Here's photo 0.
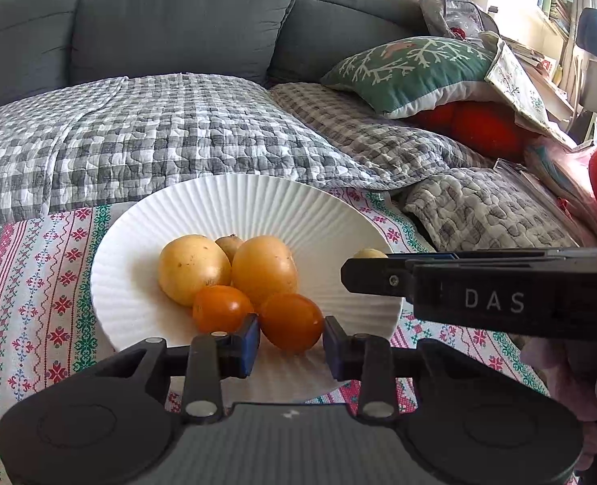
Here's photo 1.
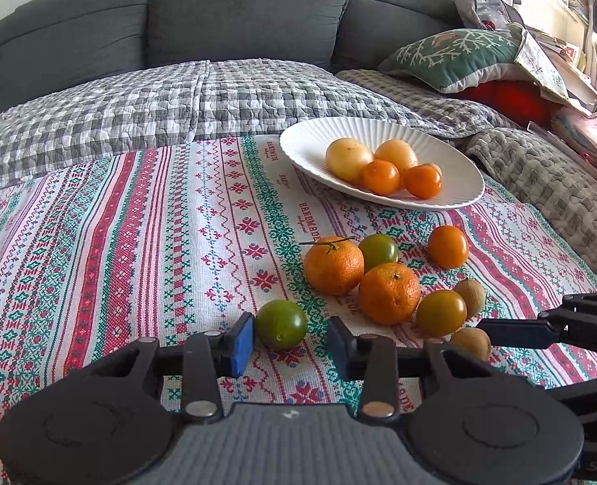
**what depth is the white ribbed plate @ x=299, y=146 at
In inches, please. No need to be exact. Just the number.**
12

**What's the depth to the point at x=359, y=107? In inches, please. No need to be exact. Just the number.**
16

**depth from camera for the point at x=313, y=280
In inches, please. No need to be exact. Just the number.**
7

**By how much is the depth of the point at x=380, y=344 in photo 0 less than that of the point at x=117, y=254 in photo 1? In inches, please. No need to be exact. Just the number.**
4

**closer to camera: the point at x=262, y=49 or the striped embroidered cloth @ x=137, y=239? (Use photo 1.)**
striped embroidered cloth @ x=137, y=239

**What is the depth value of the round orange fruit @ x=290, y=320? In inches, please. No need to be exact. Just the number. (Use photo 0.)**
6

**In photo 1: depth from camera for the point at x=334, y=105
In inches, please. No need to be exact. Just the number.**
16

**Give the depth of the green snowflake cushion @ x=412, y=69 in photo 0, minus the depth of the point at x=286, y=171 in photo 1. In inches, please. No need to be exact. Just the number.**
4

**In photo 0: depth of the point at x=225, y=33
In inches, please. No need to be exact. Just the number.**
23

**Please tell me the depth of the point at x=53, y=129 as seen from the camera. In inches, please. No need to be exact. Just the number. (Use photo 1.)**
11

